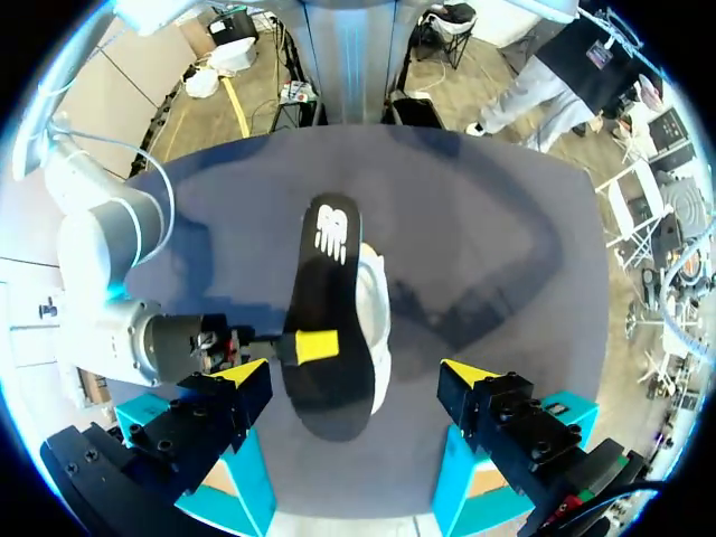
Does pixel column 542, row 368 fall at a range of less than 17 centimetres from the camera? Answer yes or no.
No.
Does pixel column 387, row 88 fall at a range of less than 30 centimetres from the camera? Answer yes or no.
No.
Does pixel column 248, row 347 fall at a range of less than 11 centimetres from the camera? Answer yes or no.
No.
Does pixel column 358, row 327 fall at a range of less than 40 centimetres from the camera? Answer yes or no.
Yes.
